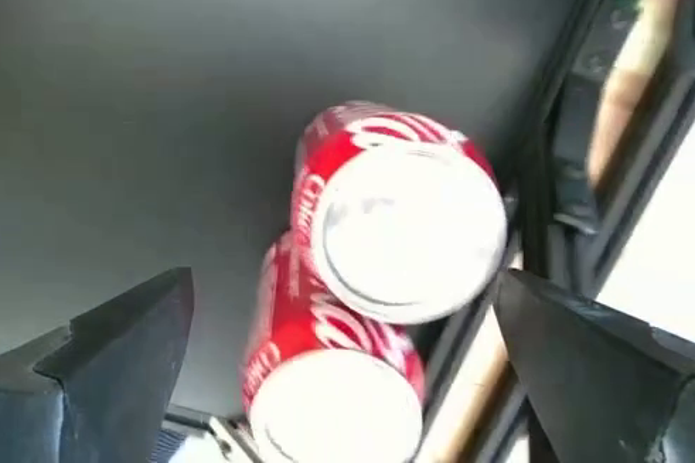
Within 0.8 in, is the end effector aimed at the red can at (331, 370)? Write 1 for yes and 0 for no.
0
How far is the red can at (331, 370) in front of your fingers, counting only the gripper's forward direction, in inches? A rough figure will do.
1 in
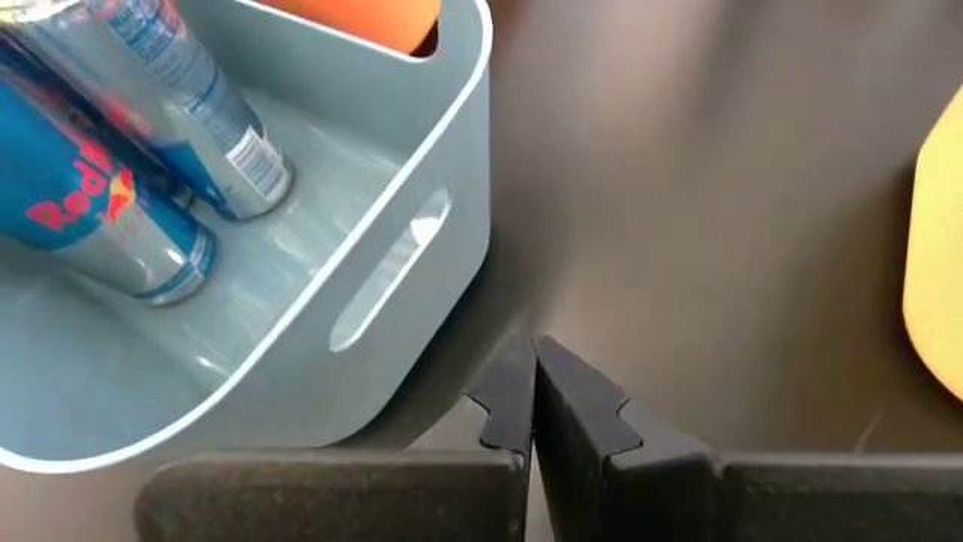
How far is the blue-tabbed can at (82, 211) in front of your fingers, counting only the gripper's forward direction, in inches? A rough figure will do.
4 in
